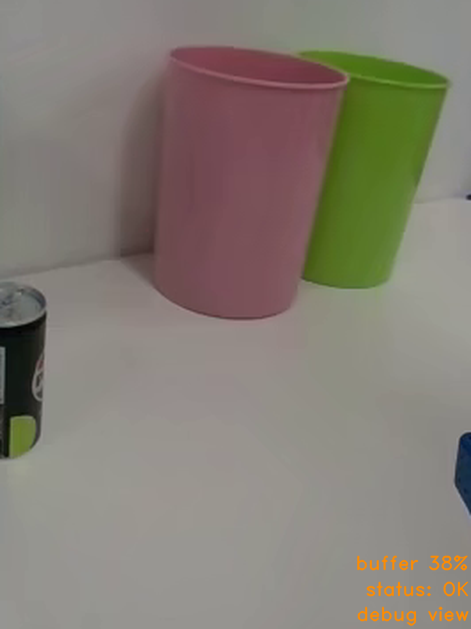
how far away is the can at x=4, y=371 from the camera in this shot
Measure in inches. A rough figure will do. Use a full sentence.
From the lens, the can at x=4, y=371 is about 16 inches away.
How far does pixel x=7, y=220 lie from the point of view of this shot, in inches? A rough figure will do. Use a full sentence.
From where the picture was taken, pixel x=7, y=220 is about 25 inches away.
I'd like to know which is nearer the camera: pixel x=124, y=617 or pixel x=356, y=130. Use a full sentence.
Checking pixel x=124, y=617 against pixel x=356, y=130, the one with less depth is pixel x=124, y=617.
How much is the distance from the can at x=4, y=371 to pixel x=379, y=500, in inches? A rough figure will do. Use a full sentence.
In the real scene, the can at x=4, y=371 and pixel x=379, y=500 are separated by 10 inches, point to point.
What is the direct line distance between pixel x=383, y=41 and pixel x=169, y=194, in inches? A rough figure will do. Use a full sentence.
A straight line from pixel x=383, y=41 to pixel x=169, y=194 would be 14 inches long.
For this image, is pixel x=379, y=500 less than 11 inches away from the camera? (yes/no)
no
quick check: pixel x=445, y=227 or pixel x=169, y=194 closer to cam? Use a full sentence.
Comparing how far pixel x=445, y=227 and pixel x=169, y=194 are from the camera, the nearer is pixel x=169, y=194.
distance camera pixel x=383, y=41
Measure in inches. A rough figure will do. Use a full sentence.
Pixel x=383, y=41 is at a depth of 31 inches.
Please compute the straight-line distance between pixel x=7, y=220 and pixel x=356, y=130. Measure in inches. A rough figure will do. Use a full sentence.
A string stretched from pixel x=7, y=220 to pixel x=356, y=130 would measure 13 inches.
